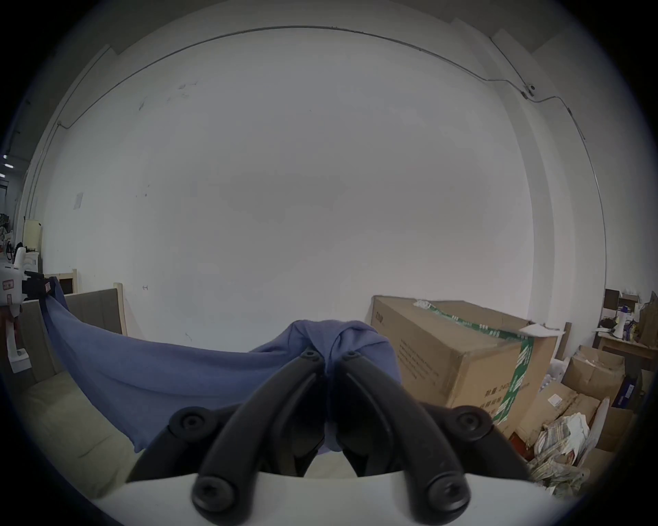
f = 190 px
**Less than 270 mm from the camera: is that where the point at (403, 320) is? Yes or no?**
No.

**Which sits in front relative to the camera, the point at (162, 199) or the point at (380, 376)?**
The point at (380, 376).

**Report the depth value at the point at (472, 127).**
Approximately 897 mm.

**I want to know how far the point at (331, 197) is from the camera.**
Approximately 863 mm.

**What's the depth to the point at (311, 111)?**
Approximately 851 mm.

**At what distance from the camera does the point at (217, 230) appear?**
Approximately 828 mm.

